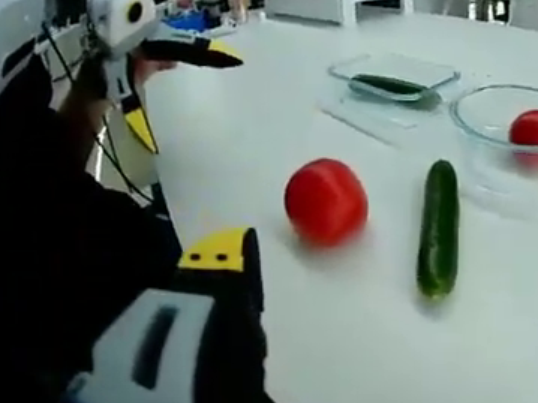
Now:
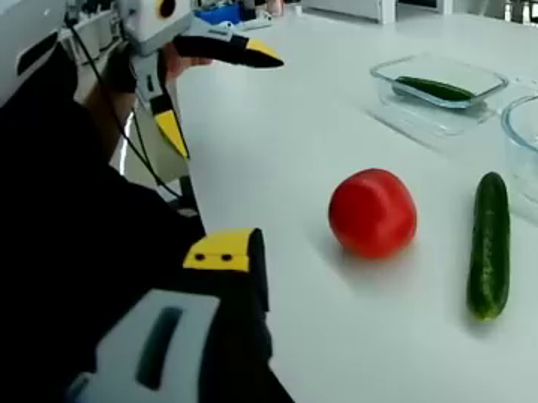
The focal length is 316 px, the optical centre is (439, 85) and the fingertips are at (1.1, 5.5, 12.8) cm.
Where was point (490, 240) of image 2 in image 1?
[437, 222]
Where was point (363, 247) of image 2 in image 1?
[316, 233]
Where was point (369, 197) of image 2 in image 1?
[320, 185]
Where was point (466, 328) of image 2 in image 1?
[418, 306]
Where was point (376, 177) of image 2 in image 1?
[327, 166]
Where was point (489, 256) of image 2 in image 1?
[436, 237]
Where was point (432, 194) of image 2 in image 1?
[385, 182]
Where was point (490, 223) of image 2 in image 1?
[438, 207]
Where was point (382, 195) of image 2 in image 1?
[332, 182]
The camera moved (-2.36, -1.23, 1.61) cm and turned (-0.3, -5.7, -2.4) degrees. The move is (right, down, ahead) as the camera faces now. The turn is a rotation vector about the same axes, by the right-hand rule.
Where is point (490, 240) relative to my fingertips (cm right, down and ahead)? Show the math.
In image 1: (437, 222)
Lens distortion: too large to triangulate
Estimated depth ≈ 23.1 cm
Right of the camera ≈ 4.1 cm
Down from the camera ≈ 12.5 cm
From the fingertips = (right, down, depth) - fingertips = (4.1, 12.5, 23.1) - (1.1, 5.5, 12.8) = (3.0, 7.0, 10.3) cm
Is that point where the fingertips would close? no
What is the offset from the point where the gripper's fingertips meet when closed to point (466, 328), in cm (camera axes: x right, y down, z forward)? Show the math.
In image 1: (418, 306)
Lens distortion: too large to triangulate
Estimated depth ≈ 17.7 cm
Right of the camera ≈ 2.0 cm
Down from the camera ≈ 17.5 cm
From the fingertips = (right, down, depth) - fingertips = (2.0, 17.5, 17.7) - (1.1, 5.5, 12.8) = (0.9, 12.0, 4.9) cm
Is that point where the fingertips would close? no
